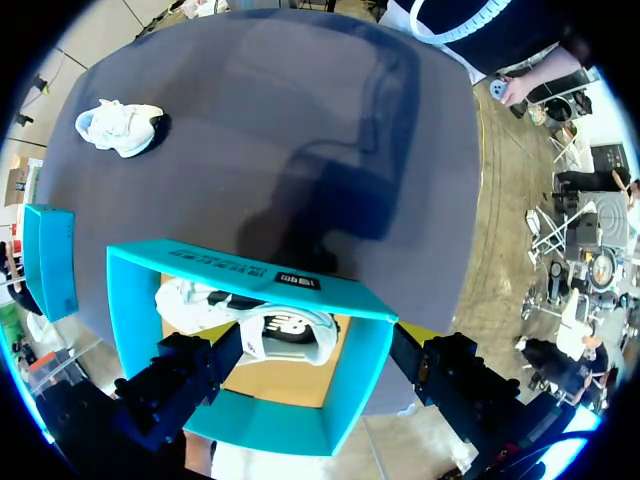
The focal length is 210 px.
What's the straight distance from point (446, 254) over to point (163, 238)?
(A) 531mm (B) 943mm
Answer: (A)
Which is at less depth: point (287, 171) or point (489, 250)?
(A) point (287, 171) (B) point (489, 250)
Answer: (A)
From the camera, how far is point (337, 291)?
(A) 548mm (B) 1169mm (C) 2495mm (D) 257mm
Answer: (D)
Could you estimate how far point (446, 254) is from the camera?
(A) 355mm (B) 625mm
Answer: (A)
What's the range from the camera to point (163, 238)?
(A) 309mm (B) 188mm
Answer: (A)
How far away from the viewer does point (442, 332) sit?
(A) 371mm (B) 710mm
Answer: (A)
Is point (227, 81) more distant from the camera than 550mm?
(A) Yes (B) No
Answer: (B)
